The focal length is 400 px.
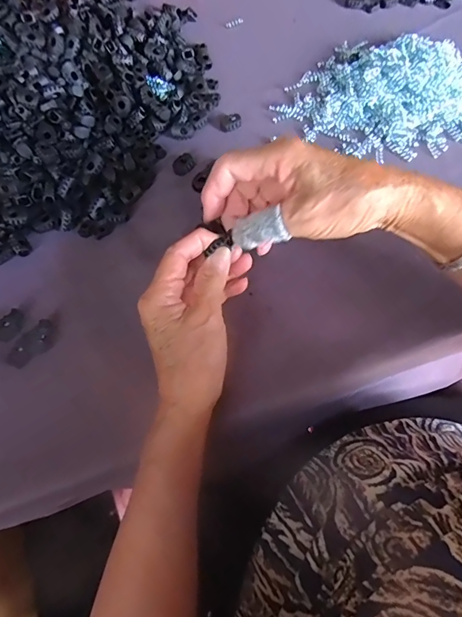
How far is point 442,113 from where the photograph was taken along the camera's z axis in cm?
41.6

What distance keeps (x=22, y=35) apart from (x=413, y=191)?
40.4 centimetres

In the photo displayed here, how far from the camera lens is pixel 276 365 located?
1.150 feet

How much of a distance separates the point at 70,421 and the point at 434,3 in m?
0.618

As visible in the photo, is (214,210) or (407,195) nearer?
(407,195)

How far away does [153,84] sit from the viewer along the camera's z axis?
0.411 metres

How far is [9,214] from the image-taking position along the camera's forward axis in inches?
14.17

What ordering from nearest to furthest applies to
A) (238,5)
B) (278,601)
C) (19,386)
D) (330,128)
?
(278,601), (19,386), (330,128), (238,5)

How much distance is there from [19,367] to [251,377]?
0.192 meters

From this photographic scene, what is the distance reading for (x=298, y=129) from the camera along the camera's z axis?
1.377 ft

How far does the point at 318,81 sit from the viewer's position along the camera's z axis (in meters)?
0.438

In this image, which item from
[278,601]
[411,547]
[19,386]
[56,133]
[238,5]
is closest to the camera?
[411,547]

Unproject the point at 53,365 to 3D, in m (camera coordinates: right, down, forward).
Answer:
(-0.148, 0.048, 0.335)

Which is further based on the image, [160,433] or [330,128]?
[330,128]

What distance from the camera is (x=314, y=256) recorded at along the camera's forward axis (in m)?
0.365

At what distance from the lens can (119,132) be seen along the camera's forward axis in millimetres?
397

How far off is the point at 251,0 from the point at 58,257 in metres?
0.396

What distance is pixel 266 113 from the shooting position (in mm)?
423

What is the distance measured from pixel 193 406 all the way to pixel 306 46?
1.417ft

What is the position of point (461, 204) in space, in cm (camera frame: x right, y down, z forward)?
(15.2, -6.9, 26.6)

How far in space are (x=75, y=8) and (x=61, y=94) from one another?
0.336 feet

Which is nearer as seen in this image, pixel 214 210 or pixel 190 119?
pixel 214 210

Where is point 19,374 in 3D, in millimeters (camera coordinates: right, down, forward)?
(-174, 54, 333)
